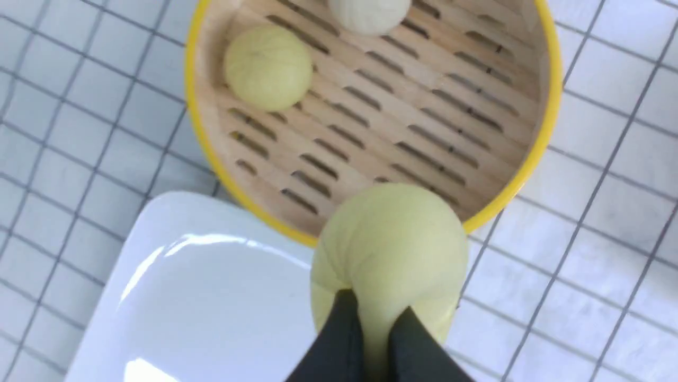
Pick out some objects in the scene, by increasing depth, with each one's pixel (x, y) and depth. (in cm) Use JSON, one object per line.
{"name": "round wooden steamer basket", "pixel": [460, 102], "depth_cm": 30.2}
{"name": "white plate", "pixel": [199, 288], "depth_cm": 35.2}

